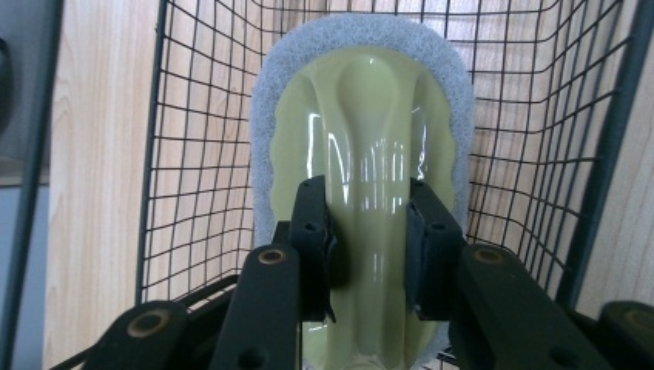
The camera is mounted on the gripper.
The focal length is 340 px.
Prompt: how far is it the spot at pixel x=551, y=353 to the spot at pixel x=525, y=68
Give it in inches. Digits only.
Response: 5.5

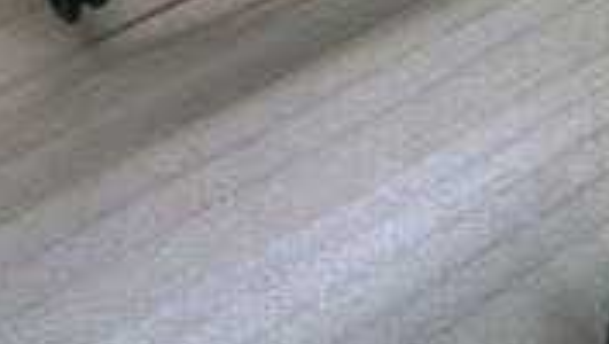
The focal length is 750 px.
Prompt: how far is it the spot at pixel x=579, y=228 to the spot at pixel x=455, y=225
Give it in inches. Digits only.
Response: 0.7

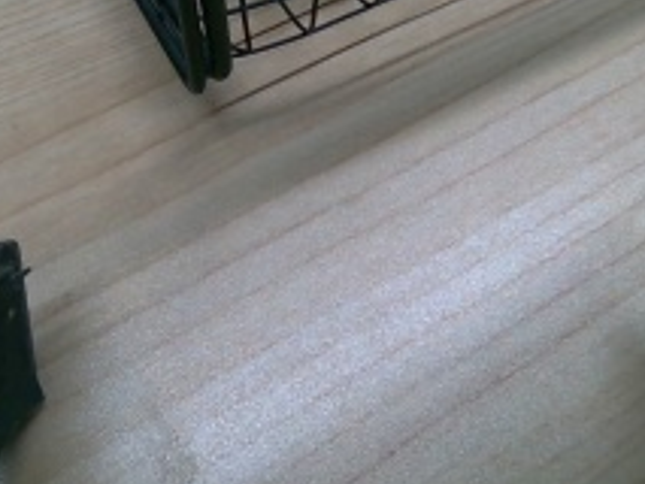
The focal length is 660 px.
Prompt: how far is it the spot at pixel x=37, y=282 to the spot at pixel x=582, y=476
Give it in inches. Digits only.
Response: 3.4

